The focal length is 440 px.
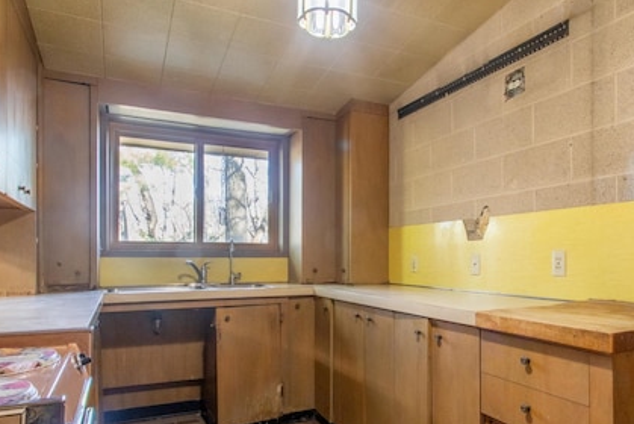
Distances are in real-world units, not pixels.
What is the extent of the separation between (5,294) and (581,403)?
274 centimetres

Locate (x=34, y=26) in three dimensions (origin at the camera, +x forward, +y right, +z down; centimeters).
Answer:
(248, -141, -92)

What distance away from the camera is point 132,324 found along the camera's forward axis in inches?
122

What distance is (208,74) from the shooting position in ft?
9.73

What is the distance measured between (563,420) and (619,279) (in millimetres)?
730

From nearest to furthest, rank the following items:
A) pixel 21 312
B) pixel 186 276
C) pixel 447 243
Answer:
pixel 21 312
pixel 447 243
pixel 186 276

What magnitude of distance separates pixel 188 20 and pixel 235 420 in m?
2.28

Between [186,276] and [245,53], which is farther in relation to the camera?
[186,276]

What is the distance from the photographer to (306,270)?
131 inches

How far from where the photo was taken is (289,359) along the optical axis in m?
2.88

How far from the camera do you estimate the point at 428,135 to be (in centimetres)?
289

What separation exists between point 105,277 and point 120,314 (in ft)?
0.92

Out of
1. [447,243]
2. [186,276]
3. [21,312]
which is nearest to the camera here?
[21,312]

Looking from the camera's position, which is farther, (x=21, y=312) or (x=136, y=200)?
(x=136, y=200)

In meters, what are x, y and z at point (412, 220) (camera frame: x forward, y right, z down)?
(3.03, 0.67, 0.06)

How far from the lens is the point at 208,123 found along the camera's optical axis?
3.44 m

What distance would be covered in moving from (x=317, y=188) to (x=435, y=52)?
1262mm

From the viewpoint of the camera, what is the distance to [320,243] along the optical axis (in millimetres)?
3380

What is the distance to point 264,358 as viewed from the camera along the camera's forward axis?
2.80 metres

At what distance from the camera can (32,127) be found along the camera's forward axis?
8.39ft

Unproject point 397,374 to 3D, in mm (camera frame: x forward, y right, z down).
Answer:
(2019, 385, 779)

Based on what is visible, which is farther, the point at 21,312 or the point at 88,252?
the point at 88,252

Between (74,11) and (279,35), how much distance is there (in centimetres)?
99
